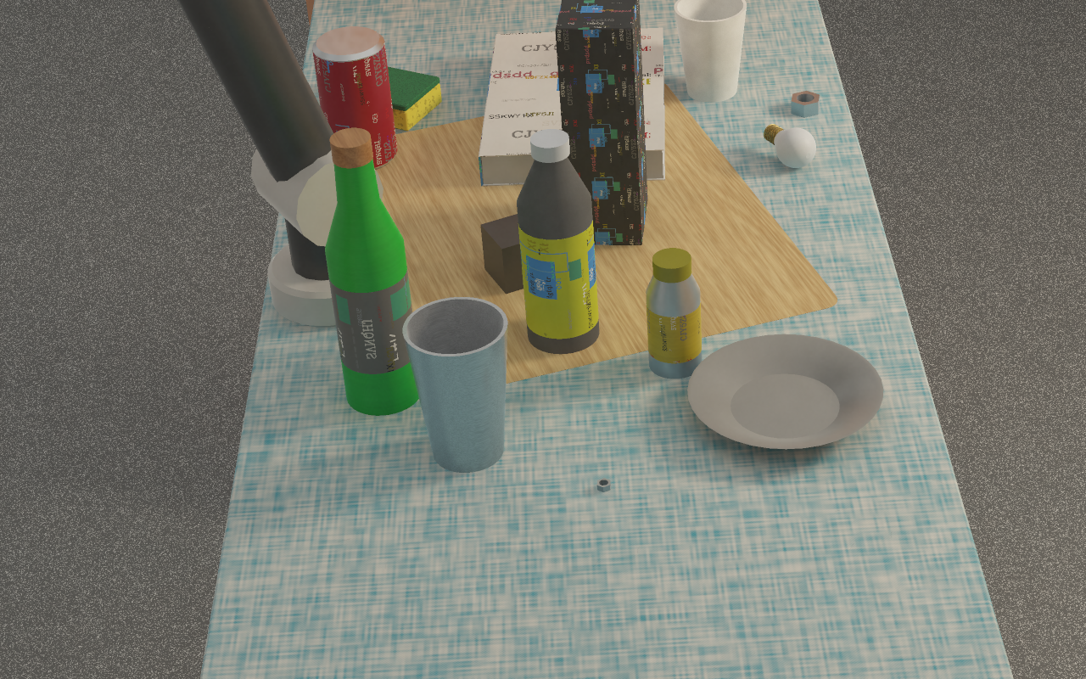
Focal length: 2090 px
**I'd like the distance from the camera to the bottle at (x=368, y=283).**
1.57m

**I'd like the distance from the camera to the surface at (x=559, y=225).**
1.62m

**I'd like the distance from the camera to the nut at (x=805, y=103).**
1.98m

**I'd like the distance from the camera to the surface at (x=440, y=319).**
1.56m

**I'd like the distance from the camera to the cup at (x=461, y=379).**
1.51m

